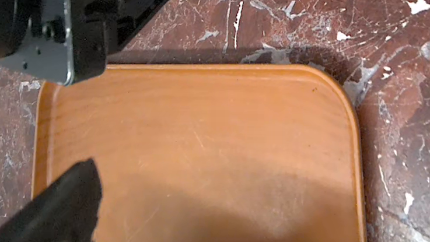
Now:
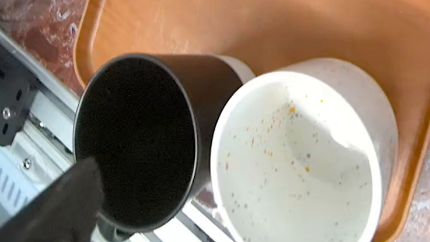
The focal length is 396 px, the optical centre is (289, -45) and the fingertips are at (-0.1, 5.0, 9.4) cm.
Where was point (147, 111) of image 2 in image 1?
out of view
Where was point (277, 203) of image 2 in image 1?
out of view
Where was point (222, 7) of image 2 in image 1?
[147, 231]
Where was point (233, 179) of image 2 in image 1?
out of view
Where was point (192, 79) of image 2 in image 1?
out of view
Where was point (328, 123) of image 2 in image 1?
out of view
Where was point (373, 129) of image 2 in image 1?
out of view
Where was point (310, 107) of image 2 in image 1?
out of view
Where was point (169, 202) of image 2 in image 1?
out of view
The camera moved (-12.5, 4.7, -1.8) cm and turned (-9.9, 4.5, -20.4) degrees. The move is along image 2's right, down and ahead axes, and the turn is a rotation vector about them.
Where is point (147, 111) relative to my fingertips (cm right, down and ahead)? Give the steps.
Match in image 1: out of view, so can't triangulate
Depth by eye ≈ 26.9 cm
Right of the camera ≈ -9.6 cm
Down from the camera ≈ 9.9 cm
From the fingertips = (right, down, depth) − fingertips = (-9.6, 9.9, 26.9) − (-0.1, 5.0, 9.4) = (-9.5, 4.9, 17.5) cm
Would the fingertips close on that exact spot? no
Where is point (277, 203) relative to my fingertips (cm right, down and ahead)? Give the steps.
Match in image 1: out of view, so can't triangulate
Depth by eye ≈ 23.2 cm
Right of the camera ≈ -0.7 cm
Down from the camera ≈ 13.6 cm
From the fingertips = (right, down, depth) − fingertips = (-0.7, 13.6, 23.2) − (-0.1, 5.0, 9.4) = (-0.6, 8.6, 13.8) cm
Would the fingertips close on that exact spot? no
